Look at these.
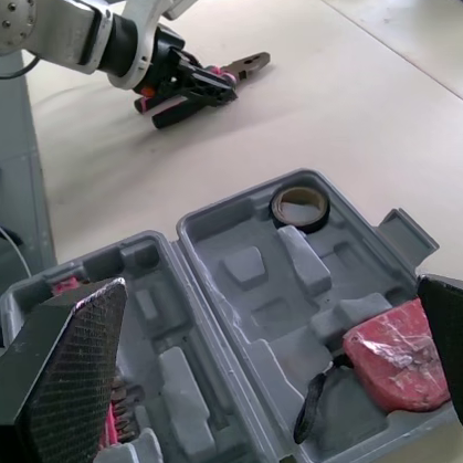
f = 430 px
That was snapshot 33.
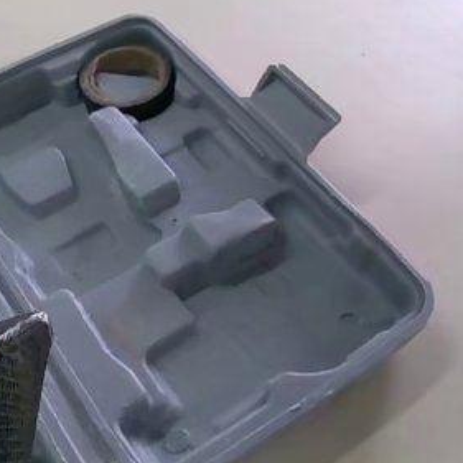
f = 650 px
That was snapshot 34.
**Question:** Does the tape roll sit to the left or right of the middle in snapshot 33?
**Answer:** right

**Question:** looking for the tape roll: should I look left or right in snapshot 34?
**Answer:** left

